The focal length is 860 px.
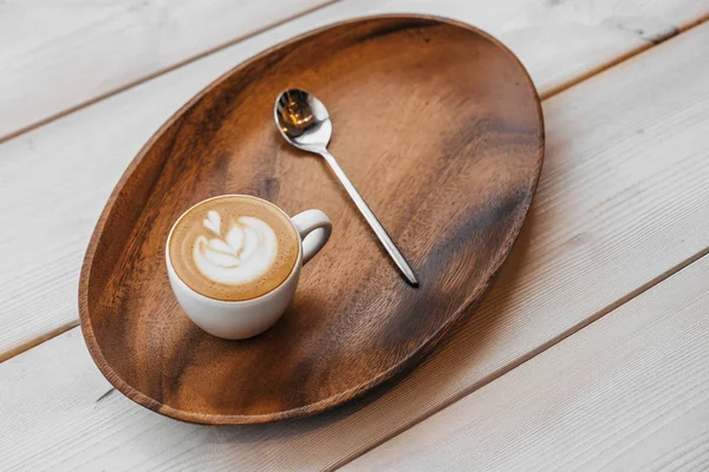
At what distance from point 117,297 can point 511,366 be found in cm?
32

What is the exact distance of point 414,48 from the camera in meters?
0.89

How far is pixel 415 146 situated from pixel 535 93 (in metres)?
0.13

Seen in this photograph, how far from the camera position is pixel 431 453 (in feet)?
2.11

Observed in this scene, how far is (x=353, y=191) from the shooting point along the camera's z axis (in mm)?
766

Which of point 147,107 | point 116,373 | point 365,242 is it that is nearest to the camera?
point 116,373

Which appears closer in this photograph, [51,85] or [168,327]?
[168,327]

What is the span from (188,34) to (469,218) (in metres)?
0.42

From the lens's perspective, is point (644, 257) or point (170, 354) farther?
point (644, 257)

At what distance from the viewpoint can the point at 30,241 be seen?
2.54 feet

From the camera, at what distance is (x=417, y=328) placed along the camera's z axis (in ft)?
2.19

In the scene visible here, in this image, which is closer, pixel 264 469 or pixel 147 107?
pixel 264 469

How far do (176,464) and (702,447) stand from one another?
39cm

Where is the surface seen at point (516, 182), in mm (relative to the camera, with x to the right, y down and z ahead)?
(145, -48, 765)

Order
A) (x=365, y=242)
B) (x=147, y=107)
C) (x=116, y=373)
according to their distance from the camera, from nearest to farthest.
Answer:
(x=116, y=373) → (x=365, y=242) → (x=147, y=107)

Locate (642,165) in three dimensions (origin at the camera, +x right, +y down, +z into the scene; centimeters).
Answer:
(28, -7, 84)

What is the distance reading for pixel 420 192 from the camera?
775 mm

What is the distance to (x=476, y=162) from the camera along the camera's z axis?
2.60ft

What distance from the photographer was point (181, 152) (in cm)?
78

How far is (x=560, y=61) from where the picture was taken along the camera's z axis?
37.0 inches

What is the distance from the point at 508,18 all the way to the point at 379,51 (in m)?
0.19

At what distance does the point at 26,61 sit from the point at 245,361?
1.63 feet

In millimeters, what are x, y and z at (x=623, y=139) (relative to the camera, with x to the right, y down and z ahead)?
(270, -97, 861)
